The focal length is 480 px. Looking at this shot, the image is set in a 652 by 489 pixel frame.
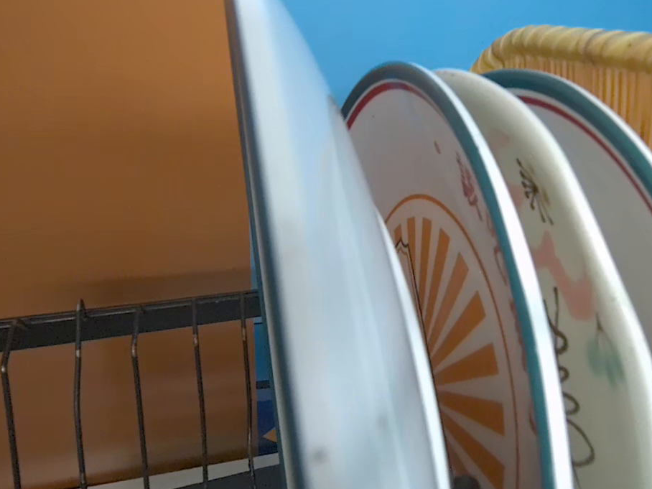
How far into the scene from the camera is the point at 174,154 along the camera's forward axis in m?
0.308

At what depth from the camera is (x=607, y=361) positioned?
0.081 metres

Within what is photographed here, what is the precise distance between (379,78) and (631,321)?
104mm

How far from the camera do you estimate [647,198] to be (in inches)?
3.78

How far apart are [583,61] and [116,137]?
248 millimetres

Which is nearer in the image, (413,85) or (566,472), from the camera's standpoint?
(566,472)

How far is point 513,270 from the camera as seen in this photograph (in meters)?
0.078

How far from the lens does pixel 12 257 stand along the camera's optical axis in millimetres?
337

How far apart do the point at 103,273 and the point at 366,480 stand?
1.028ft

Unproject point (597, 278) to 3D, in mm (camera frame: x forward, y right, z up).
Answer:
(82, 51, -6)

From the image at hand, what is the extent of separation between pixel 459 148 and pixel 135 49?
0.727 feet

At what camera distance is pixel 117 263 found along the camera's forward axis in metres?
0.348

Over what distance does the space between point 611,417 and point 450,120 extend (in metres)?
0.064

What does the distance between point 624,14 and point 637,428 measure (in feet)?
0.990

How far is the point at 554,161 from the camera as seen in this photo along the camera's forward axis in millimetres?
94

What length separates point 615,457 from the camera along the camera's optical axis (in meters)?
0.079

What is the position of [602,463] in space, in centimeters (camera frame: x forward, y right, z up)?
(8.1, 5.1, -3.8)

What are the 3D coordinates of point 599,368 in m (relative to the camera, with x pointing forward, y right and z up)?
(0.082, 0.051, -0.022)

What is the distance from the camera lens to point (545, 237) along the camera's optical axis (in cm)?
9.3
